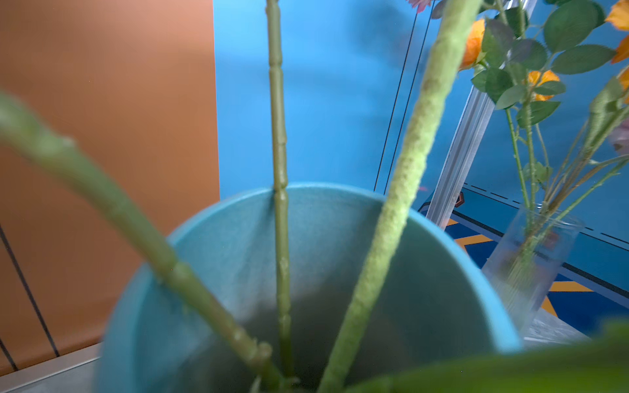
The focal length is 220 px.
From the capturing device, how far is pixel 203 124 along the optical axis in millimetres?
268

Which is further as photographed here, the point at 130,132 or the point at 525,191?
the point at 525,191

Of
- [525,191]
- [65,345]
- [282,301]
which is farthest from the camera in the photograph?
[525,191]

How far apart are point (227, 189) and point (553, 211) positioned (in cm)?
44.9

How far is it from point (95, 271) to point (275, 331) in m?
0.303

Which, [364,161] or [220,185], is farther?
[364,161]

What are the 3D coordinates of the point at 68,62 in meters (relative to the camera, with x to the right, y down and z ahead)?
(-0.212, -0.108, 0.195)

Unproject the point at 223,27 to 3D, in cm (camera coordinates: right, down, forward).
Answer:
(-9.1, -17.1, 24.3)

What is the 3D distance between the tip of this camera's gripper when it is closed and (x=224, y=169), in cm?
24.9

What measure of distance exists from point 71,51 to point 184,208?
0.175 meters

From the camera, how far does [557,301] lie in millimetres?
463

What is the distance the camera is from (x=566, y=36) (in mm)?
220

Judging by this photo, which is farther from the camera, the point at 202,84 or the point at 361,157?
the point at 361,157

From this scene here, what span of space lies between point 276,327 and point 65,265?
1.002 feet

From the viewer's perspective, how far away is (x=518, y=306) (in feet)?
1.117

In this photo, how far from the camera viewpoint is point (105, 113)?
220 millimetres

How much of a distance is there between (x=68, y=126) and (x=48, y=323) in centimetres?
22.9

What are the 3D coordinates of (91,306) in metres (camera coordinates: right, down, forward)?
(-0.274, 0.136, 0.281)

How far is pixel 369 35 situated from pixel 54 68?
0.372 metres

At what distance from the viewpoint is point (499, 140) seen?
51.8 cm

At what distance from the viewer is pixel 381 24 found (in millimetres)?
342

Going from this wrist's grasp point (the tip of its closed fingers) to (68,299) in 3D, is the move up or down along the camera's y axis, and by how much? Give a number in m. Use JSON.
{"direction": "down", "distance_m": 0.070}

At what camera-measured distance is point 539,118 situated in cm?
28.6

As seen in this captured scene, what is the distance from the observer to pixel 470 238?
587mm

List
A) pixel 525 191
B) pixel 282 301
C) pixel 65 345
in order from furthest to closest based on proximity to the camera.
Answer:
pixel 525 191 > pixel 65 345 > pixel 282 301

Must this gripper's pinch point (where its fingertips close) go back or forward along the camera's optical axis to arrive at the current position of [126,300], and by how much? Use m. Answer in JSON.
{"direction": "back", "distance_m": 0.046}

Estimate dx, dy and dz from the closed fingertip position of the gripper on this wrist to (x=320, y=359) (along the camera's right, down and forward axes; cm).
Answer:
(0.8, 2.7, 1.5)
